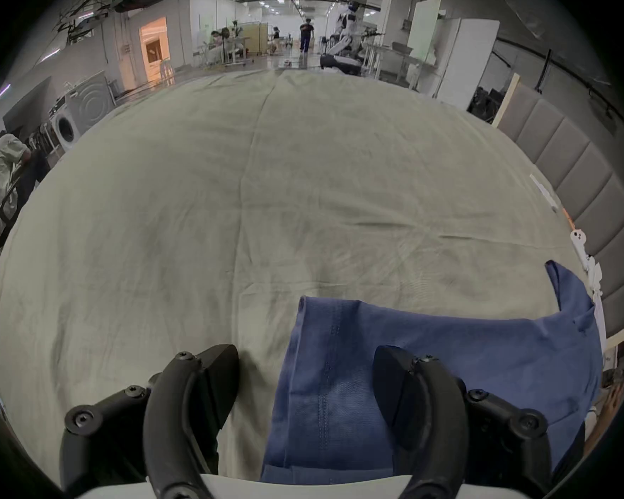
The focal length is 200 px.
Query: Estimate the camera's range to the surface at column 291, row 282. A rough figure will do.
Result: 12 centimetres or so.
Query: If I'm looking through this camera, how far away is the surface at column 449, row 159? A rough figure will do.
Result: About 24 centimetres.
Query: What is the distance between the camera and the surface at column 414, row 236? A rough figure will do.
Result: That's 14 centimetres.
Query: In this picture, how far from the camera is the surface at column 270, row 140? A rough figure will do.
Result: Approximately 20 centimetres.
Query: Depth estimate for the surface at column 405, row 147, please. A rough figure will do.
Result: The surface at column 405, row 147 sits about 23 centimetres away.
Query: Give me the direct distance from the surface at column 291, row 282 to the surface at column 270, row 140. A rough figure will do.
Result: Around 16 centimetres.
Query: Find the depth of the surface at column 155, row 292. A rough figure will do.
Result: It's roughly 11 centimetres from the lens.
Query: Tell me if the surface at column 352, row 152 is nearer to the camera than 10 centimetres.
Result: No.
